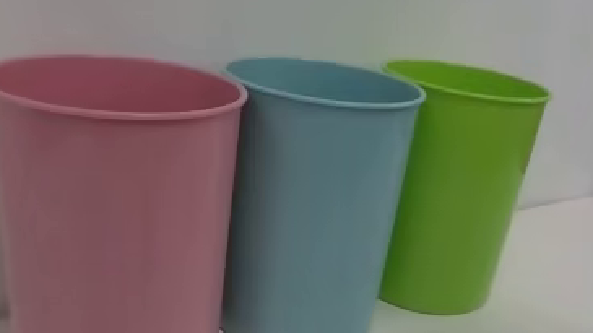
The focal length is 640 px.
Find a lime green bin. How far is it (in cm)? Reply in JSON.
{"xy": [470, 153], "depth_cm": 56.6}
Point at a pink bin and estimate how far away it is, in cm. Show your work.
Location: (116, 211)
Endpoints: (3, 233), (225, 246)
Span in the image = √((225 − 3)² + (246 − 233)²) = 222 px
True span ≈ 14.0 cm
Depth = focal length × true span ÷ span in the image = 640 × 14.0 ÷ 222 = 40.4 cm
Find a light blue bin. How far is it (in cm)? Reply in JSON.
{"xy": [319, 171], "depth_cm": 46.7}
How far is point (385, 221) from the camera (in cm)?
52.4
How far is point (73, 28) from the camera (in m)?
0.474
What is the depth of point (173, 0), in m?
0.508
